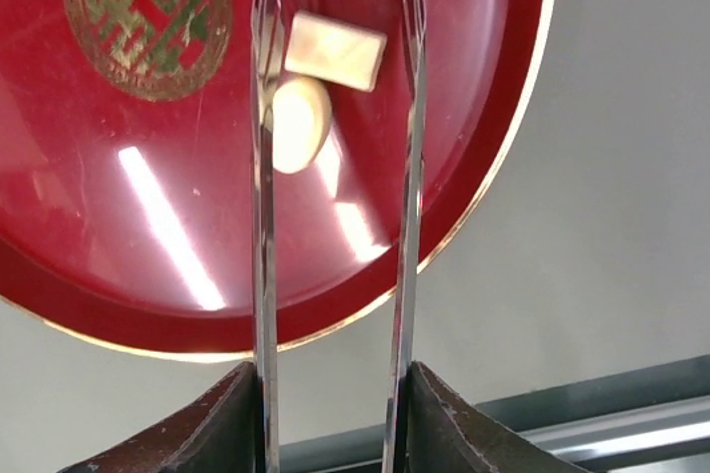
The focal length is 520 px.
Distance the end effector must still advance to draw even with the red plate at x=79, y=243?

109 millimeters.

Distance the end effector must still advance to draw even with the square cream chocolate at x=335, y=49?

116 millimeters.

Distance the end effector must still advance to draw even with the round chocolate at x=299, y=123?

109 millimeters.

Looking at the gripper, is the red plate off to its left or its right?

Left.

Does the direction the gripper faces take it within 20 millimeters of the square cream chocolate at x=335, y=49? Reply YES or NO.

NO.

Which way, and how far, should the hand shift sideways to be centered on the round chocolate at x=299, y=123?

Left 14 millimeters.

